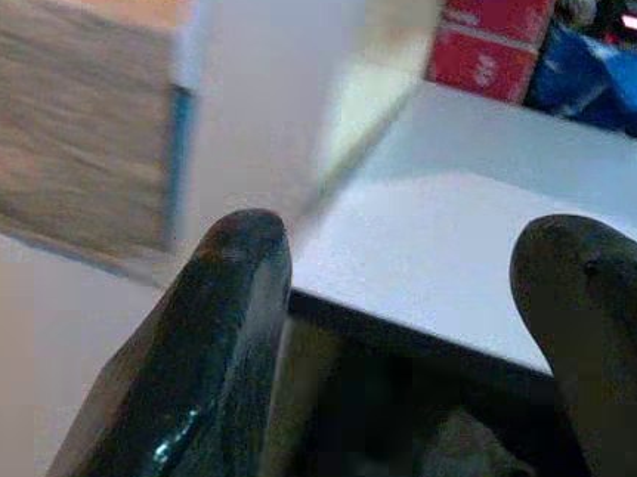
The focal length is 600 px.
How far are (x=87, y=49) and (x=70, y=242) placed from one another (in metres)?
0.155

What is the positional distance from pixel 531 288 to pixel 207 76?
321 millimetres

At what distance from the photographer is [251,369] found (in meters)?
0.077

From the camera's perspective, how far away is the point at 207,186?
41.4 centimetres

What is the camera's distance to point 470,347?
0.291 meters

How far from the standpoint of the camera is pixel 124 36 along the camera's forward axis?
38.5cm

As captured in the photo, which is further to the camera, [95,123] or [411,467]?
[411,467]

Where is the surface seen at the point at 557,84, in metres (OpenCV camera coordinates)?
(0.401, -0.257, 0.959)

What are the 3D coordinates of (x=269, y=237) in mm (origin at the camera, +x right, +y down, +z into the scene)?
(-7, 0, 90)

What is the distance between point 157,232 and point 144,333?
388 millimetres

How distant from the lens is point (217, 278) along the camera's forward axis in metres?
0.076

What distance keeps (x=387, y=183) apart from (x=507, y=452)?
0.600 metres

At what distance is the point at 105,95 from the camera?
1.337ft

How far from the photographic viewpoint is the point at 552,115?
0.976 meters

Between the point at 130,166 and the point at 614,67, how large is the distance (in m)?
0.794

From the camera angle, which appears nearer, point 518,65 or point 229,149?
point 229,149

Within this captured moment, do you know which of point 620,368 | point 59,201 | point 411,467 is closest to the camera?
point 620,368

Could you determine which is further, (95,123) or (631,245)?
(95,123)

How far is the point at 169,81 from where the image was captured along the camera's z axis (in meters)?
0.389

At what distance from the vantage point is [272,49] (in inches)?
14.17

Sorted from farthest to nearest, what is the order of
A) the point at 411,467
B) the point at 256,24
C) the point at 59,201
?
1. the point at 411,467
2. the point at 59,201
3. the point at 256,24

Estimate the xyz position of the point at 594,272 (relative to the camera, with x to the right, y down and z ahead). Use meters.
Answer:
(0.035, 0.004, 0.075)

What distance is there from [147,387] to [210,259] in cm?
2.2
